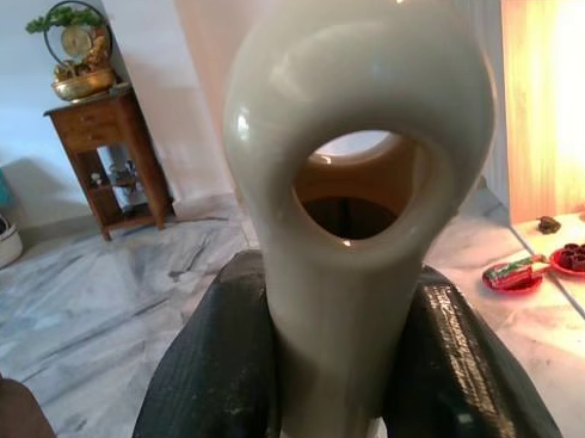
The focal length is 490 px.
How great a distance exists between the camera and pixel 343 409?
0.255 ft

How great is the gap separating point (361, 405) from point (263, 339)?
23mm

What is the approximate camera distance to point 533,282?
1.338 metres

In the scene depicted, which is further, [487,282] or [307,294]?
[487,282]

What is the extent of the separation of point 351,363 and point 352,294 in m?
0.014

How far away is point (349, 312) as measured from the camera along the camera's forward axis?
0.207 feet

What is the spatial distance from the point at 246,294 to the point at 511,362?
0.042 metres

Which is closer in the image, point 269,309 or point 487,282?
point 269,309

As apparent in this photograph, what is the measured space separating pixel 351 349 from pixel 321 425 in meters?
0.020

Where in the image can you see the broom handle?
(350, 235)

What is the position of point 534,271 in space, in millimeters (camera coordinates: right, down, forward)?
(666, 145, 1338)

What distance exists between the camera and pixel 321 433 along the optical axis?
0.268 ft

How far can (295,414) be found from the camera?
78 mm

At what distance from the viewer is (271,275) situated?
0.067 meters

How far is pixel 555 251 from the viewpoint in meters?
1.399

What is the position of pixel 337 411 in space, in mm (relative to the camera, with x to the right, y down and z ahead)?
(7, 31, 77)

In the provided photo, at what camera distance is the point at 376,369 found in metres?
0.074
